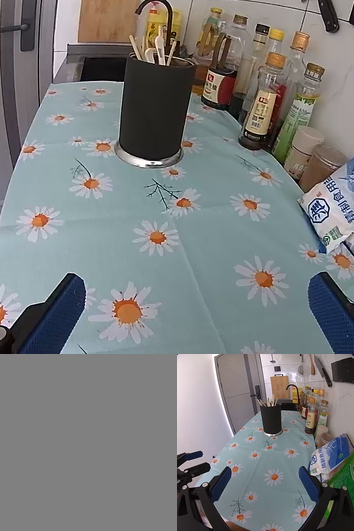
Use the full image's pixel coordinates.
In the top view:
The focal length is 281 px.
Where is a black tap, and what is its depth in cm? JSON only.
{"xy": [170, 18], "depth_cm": 94.5}
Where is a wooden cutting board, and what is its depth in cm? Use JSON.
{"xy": [110, 4], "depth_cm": 92.9}
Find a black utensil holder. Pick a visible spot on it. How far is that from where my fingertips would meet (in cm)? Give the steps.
Where the fingertips would meet: at (198, 271), depth ≈ 13.1 cm
Black utensil holder: at (153, 111), depth ≈ 38.8 cm
Forward = object depth - fingertip depth = 38.8 - 13.1 = 25.7 cm
Right of the fingertips ≈ -6.5 cm
Down from the fingertips ≈ -16.0 cm
Straight-line distance = sqrt(forward^2 + right^2 + down^2) = sqrt(25.7^2 + (-6.5)^2 + (-16.0)^2) = 31.0 cm
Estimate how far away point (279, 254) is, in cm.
34.2
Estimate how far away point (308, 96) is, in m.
0.456
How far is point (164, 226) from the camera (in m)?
0.343
